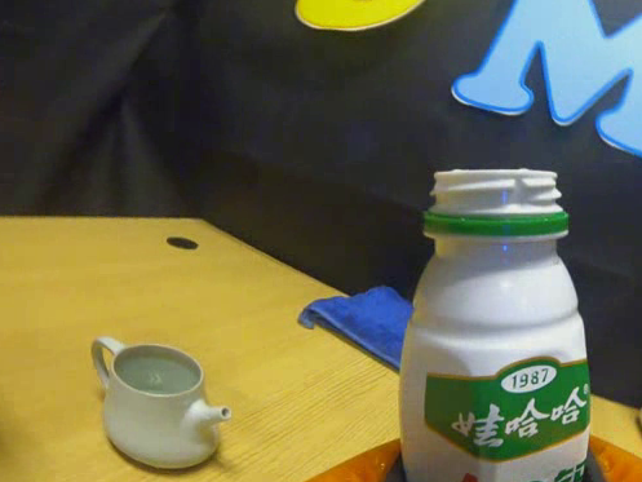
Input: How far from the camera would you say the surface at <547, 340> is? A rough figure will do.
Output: 7 centimeters, roughly.
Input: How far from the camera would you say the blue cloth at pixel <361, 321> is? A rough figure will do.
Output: 43 centimeters, roughly.
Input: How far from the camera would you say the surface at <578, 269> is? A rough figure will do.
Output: 40 centimeters, roughly.
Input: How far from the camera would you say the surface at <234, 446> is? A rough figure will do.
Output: 22 centimeters, roughly.
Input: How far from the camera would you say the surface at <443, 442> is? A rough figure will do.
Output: 8 centimeters, roughly.
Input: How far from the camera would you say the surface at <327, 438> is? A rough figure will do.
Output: 24 centimeters, roughly.
